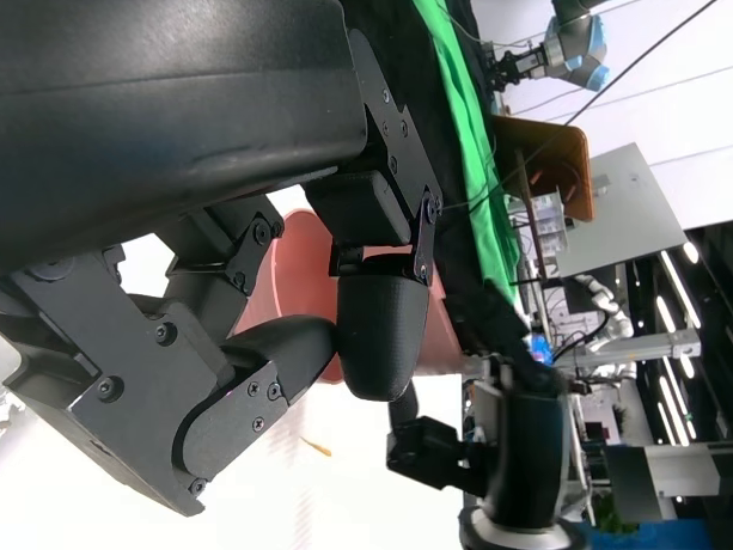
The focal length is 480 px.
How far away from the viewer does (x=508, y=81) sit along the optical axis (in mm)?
1395

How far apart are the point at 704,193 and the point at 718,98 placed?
1.570 feet

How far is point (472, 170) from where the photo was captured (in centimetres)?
99.6

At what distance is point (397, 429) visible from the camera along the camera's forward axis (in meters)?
0.254

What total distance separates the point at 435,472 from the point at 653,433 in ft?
20.003

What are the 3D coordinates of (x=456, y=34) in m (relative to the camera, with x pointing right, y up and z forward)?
(0.201, 0.542, 1.055)

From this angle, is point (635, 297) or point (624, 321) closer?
point (624, 321)

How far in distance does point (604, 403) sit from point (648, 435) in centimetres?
53.6

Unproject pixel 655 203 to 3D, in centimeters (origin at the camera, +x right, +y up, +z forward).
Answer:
(91.1, 22.4, 146.2)

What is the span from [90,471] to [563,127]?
3.763 feet

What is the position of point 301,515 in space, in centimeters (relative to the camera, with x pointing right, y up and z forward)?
(-4.6, -17.3, 33.9)

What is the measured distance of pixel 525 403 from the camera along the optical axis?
0.748 feet

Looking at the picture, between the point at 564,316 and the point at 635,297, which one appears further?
the point at 635,297

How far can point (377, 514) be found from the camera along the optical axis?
1.470 feet

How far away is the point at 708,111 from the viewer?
2.031 metres

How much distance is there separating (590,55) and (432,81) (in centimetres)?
67.1

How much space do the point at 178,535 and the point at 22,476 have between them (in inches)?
3.50

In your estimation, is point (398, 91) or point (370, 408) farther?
point (398, 91)

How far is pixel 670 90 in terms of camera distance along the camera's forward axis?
2006 mm

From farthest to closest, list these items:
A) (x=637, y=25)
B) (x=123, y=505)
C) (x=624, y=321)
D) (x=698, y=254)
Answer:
(x=698, y=254), (x=624, y=321), (x=637, y=25), (x=123, y=505)

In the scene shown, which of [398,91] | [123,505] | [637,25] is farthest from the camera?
[637,25]

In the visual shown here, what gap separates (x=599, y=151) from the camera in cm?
225.1

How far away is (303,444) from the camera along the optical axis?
36.0 cm
